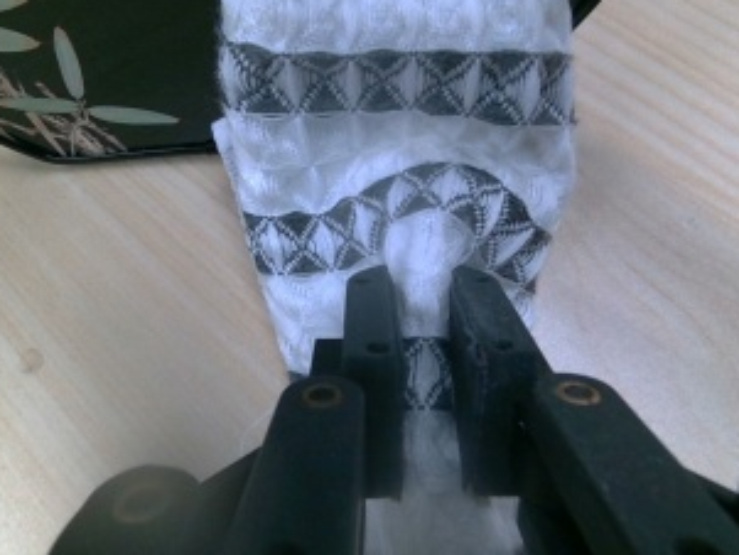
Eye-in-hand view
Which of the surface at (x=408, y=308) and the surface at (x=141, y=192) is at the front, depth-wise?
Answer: the surface at (x=408, y=308)
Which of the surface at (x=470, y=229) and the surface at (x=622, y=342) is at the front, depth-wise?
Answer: the surface at (x=470, y=229)
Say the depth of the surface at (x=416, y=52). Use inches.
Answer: roughly 3.6in
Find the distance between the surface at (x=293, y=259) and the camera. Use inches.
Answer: roughly 4.0in
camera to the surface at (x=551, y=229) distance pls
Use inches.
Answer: roughly 4.3in
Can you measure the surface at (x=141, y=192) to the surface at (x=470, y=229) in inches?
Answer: roughly 3.6in
